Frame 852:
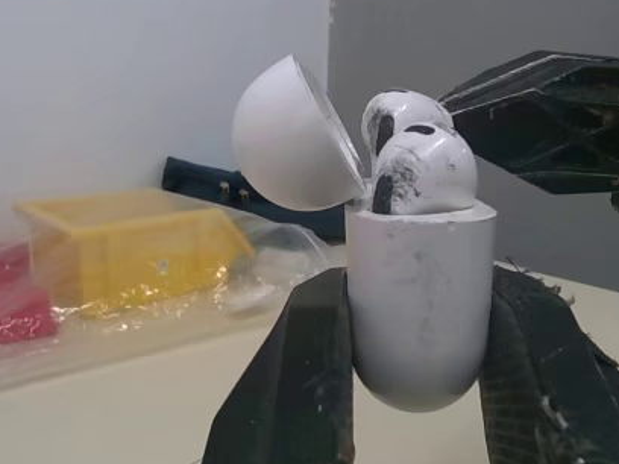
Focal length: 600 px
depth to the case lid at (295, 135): 8 centimetres
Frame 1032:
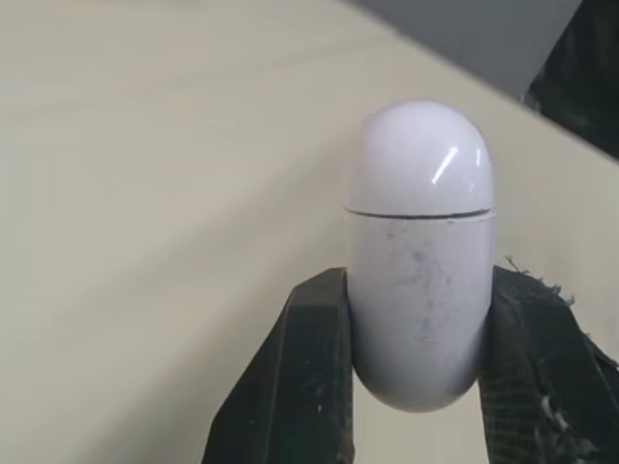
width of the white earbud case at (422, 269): 2 centimetres
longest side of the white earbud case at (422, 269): 4 centimetres
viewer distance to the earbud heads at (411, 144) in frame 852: 8 centimetres
